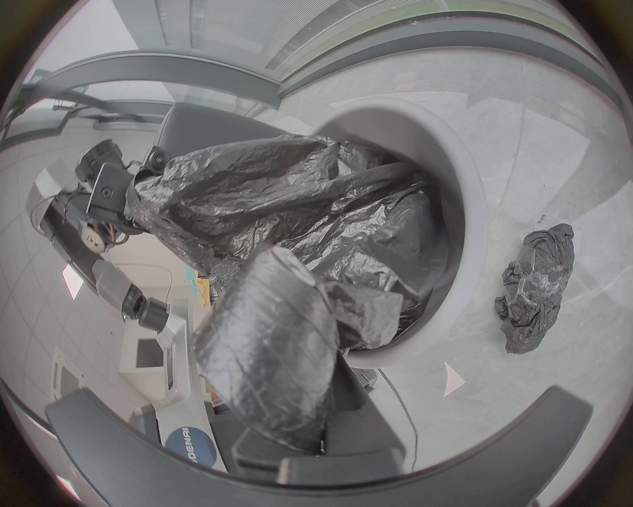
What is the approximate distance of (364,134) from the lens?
14.1cm

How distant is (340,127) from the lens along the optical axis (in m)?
0.14

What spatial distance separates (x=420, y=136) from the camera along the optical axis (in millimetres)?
87

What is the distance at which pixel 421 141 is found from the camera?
91 mm

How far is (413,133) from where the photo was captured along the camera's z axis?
9.1 cm

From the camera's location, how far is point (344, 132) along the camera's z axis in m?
0.15

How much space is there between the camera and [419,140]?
0.09m
